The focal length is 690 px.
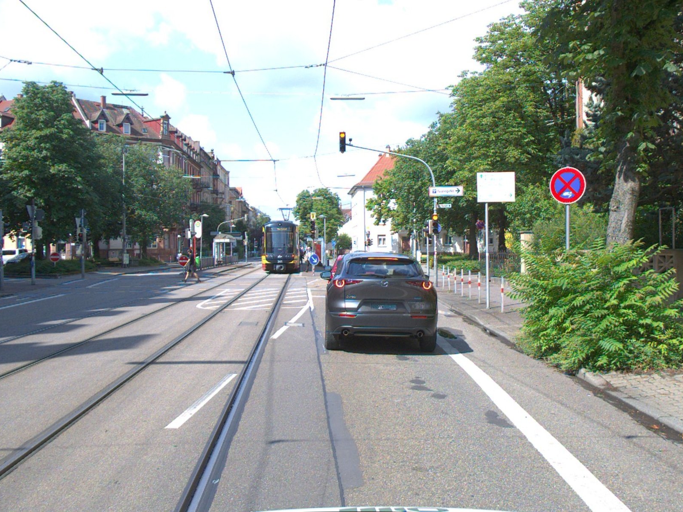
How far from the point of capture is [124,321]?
15451 millimetres

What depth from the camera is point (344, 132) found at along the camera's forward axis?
30.0 meters

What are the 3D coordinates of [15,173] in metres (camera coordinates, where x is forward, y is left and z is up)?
(48.28, 22.62, 5.47)

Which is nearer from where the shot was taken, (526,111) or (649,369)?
(649,369)

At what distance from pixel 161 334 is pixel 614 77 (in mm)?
8787

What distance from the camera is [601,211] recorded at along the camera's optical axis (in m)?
17.6

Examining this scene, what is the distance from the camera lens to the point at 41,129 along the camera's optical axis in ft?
162

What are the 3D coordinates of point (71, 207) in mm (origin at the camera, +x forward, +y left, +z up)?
(53083, 20586, 3519)

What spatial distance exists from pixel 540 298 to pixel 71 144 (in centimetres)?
4867

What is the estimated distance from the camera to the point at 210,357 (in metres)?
9.98

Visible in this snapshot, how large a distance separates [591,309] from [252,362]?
4.97 meters

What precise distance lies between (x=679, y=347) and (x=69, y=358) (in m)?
8.49

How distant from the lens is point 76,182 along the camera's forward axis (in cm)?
4952

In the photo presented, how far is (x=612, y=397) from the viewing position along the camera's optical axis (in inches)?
308

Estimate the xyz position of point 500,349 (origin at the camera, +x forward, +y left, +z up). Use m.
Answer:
(11.37, -2.64, -1.48)

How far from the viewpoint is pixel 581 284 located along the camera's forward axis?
9447 mm

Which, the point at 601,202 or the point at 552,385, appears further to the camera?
the point at 601,202

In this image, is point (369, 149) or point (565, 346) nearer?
point (565, 346)

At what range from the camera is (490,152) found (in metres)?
36.5

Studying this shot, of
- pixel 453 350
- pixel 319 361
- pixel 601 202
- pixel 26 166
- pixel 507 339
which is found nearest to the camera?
pixel 319 361

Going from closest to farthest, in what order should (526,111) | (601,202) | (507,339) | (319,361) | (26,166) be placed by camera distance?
(319,361) < (507,339) < (601,202) < (526,111) < (26,166)

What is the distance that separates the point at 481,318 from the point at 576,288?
6256mm

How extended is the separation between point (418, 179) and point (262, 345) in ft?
130
